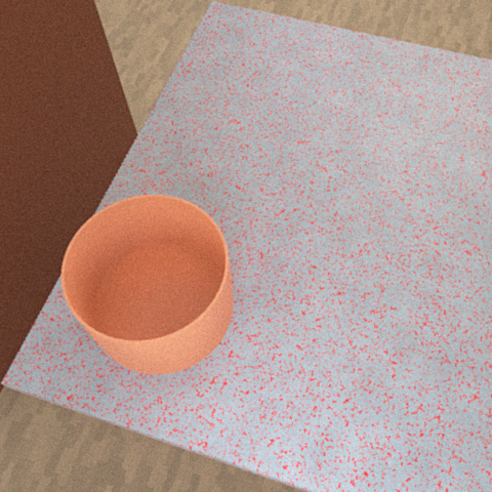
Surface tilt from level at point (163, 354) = 89 degrees
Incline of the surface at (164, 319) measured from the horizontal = 0 degrees
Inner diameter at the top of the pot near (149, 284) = 22.7 centimetres
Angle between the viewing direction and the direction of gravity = 29 degrees
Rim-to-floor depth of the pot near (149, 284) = 14.1 centimetres
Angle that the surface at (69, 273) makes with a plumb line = 1 degree
